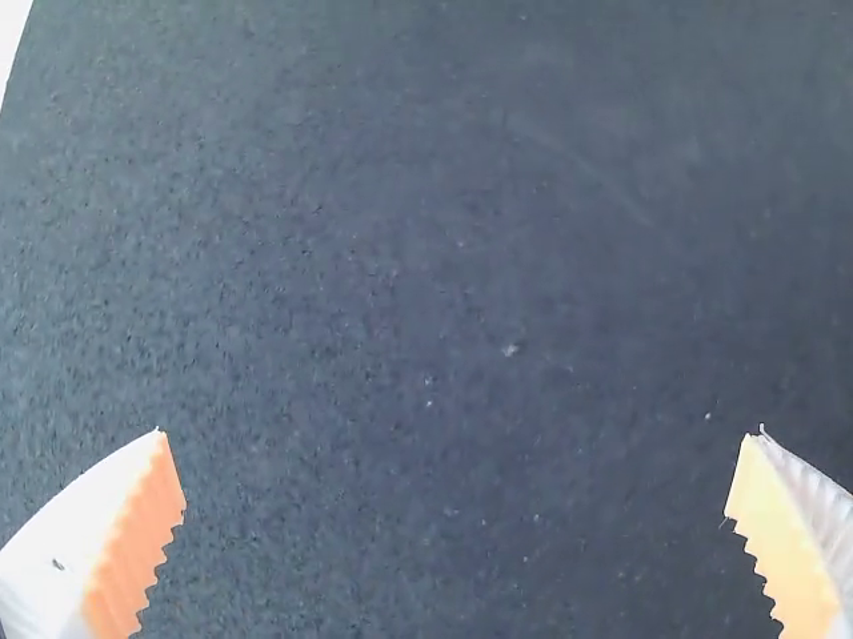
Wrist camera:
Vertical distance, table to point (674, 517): 0.0 centimetres
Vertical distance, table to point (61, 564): 18.6 centimetres
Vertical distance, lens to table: 27.1 centimetres
